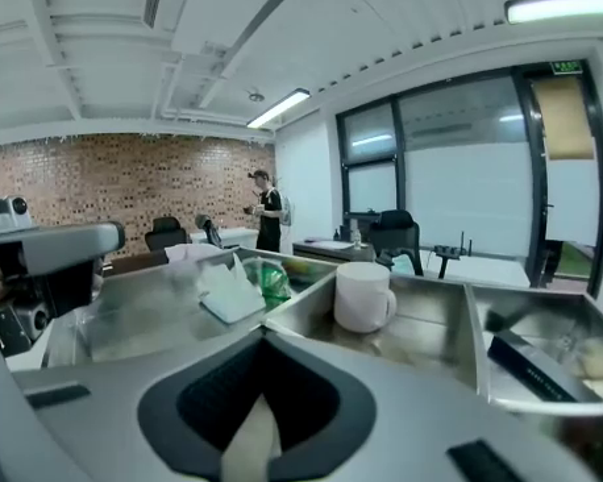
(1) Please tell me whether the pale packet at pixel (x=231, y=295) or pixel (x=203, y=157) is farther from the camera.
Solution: Farther: pixel (x=203, y=157)
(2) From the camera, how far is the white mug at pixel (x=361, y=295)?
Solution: 29.0 cm, roughly.
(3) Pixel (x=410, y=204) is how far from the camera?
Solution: Around 259.5 cm.
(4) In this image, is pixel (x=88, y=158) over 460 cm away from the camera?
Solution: no
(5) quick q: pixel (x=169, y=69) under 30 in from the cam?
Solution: no
